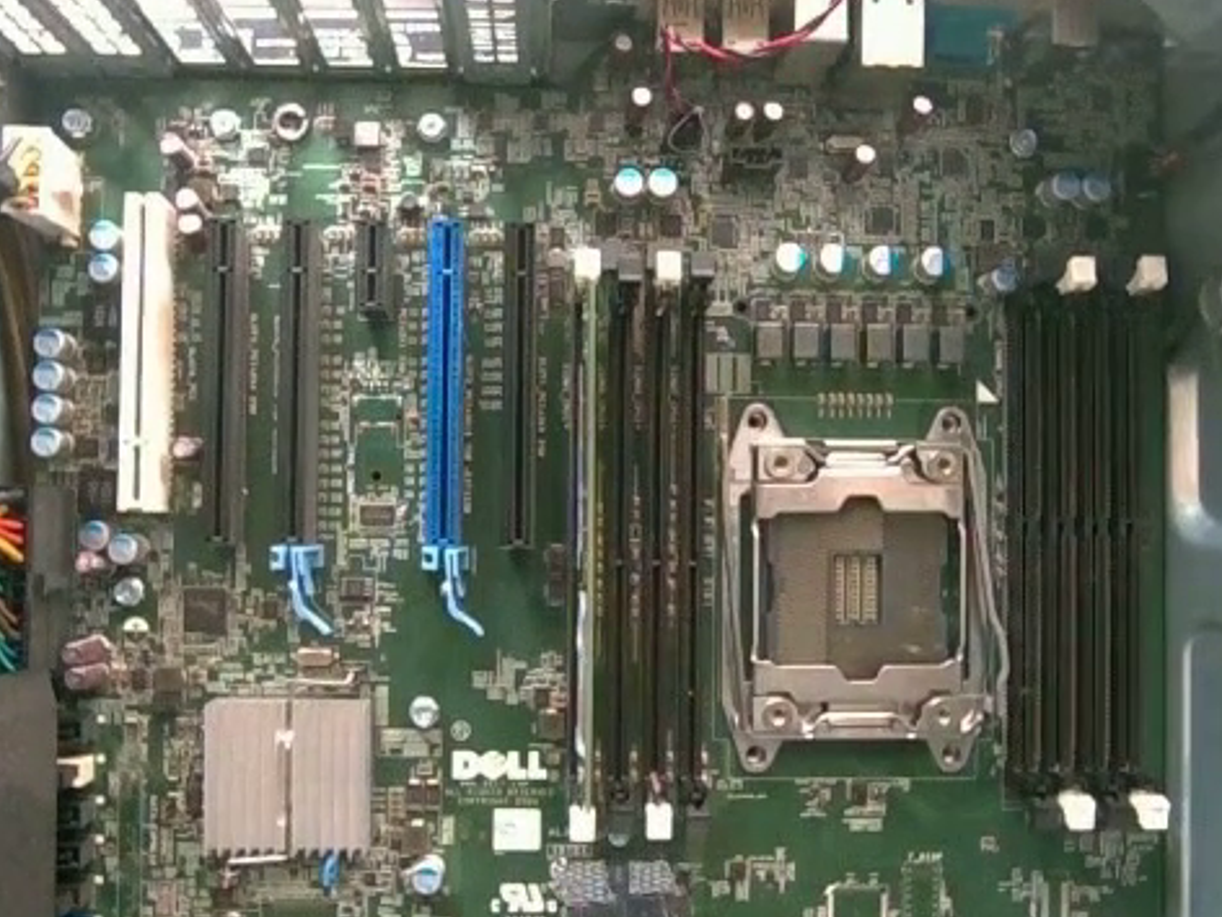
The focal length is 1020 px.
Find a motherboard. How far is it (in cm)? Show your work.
Position in the image: (614, 483)
Edge pixels: (79, 550), (1159, 540)
Span in the image = √((1159 − 79)² + (550 − 540)²) = 1080 px
True span ≈ 31.0 cm
Distance from the camera = focal length × true span / span in the image = 1020 × 31.0 / 1080 = 29.3 cm
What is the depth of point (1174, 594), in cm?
29.5
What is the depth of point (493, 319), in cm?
29.4
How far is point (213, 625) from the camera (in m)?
0.29
